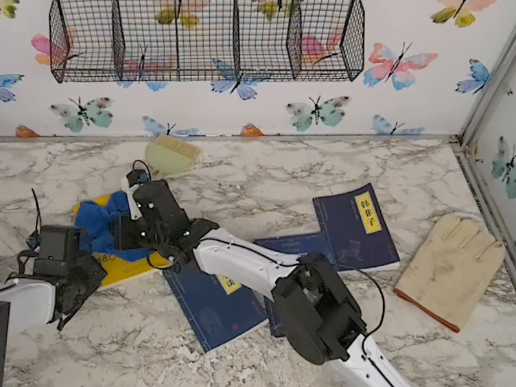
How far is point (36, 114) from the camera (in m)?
1.234
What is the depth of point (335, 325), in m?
0.684
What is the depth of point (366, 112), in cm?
121.4
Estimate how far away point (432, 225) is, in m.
1.073
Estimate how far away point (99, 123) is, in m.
1.241
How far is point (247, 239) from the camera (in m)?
1.053
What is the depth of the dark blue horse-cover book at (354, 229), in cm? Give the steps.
Opposite edges: (324, 239), (384, 219)
Physical size ≈ 12.6 cm
Size in pixels = sqrt((384 - 324)^2 + (239 - 219)^2) = 63 px
Focal length ≈ 520 px
Distance = focal length * physical size / size in pixels = 520 * 12.6 / 63 = 104.0 cm
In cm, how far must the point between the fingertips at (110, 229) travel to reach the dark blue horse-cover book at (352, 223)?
49.7
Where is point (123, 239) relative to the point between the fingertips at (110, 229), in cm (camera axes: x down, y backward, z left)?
1.1, 9.7, -4.1
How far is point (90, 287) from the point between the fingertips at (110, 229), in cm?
18.5
